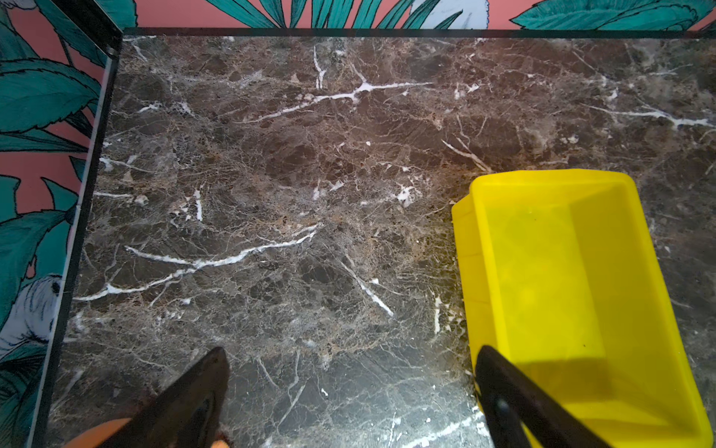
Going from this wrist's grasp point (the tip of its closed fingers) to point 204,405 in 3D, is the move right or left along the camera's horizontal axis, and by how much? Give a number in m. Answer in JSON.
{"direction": "left", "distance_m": 0.045}

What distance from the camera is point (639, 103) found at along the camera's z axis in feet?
1.239

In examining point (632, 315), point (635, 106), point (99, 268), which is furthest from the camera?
point (635, 106)

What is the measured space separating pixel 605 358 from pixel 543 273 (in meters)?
0.104

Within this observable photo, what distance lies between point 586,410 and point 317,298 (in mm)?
304

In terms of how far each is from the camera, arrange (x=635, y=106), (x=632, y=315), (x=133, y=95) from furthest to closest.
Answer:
(x=635, y=106), (x=133, y=95), (x=632, y=315)

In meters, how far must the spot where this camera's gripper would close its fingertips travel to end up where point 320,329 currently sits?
0.207

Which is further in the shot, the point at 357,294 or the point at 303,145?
the point at 303,145

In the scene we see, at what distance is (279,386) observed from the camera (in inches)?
10.68

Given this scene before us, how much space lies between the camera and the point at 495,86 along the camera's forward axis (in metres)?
0.374

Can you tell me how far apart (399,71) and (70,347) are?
0.514m

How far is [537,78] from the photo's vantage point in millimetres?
381

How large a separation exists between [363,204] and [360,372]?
0.594ft

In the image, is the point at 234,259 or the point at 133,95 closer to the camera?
the point at 234,259

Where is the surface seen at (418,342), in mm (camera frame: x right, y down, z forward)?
(77, 134, 287)

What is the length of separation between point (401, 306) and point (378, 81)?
0.963 ft

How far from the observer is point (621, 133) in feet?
1.194

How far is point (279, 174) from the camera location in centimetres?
32.9

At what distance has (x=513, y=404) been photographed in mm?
76

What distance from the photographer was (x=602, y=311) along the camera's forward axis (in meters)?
0.289

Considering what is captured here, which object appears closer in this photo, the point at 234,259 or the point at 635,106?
the point at 234,259

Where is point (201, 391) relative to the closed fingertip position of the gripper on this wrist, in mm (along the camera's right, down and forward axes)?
(-45, -1, -17)

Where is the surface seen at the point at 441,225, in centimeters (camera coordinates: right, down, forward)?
(11.5, 1.0, 32.1)

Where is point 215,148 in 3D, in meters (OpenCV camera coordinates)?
(-0.179, -0.084, 0.333)

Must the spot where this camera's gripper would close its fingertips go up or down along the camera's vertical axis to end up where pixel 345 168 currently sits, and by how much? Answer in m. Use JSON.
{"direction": "up", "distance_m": 0.111}

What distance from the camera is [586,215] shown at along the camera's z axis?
0.304 metres

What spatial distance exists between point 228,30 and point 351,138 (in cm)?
26.3
